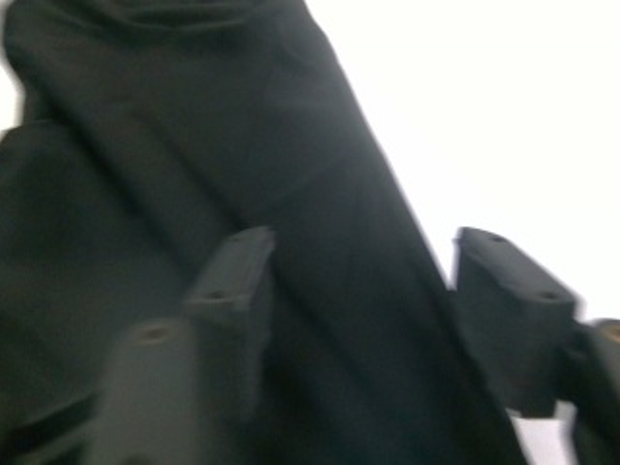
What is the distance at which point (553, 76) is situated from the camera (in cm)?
20.1

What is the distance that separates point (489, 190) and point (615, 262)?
5.1 centimetres

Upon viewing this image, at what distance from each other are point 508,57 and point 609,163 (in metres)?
0.078

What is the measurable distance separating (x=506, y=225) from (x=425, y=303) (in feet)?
0.186

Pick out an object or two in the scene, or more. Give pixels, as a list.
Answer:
- cloth (206, 146)

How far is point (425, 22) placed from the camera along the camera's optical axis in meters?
0.234

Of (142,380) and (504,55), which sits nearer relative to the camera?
(142,380)

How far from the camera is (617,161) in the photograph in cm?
17.0

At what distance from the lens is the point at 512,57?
0.695 ft

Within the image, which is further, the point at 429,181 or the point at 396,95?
the point at 396,95

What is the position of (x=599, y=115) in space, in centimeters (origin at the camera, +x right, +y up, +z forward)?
(13.1, 5.3, 18.4)

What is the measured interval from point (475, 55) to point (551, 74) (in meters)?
0.038

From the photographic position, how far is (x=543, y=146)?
17.9 centimetres

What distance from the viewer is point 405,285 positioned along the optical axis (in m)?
0.136

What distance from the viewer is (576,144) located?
177 millimetres

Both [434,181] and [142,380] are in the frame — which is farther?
[434,181]

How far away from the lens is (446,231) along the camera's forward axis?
16.1cm

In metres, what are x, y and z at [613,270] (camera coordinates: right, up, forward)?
(0.108, -0.013, 0.145)
